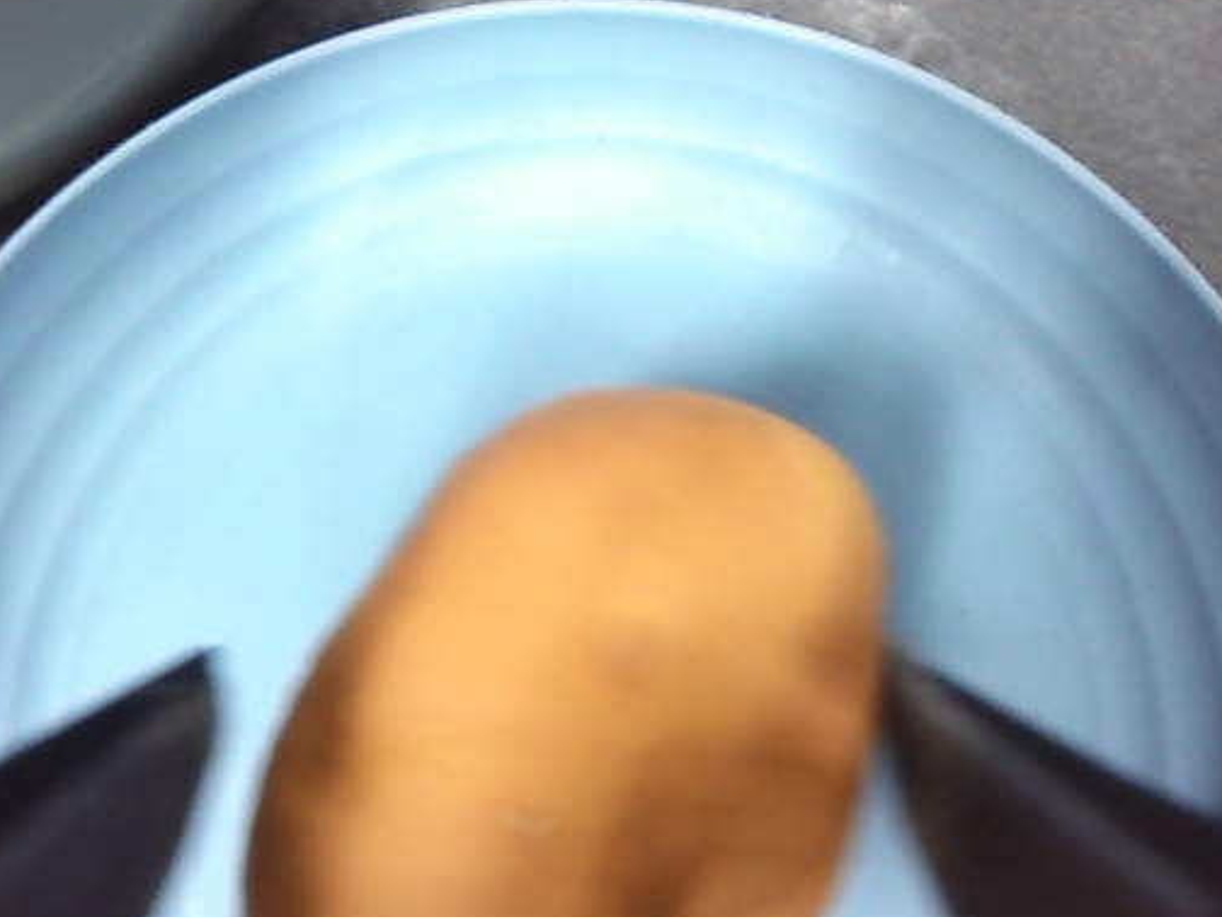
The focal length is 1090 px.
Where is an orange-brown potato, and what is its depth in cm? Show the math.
Pixel: (583, 687)
Edge pixels: (287, 720), (878, 720)
Span in the image = 878 − 287 = 591 px
Actual span ≈ 6.1 cm
Depth = focal length × actual span ÷ span in the image = 1090 × 6.1 ÷ 591 = 11.3 cm
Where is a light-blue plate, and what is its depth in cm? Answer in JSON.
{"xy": [483, 200], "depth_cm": 16.7}
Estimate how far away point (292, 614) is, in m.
0.162
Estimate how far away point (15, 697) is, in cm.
16.1
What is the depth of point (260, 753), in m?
0.158
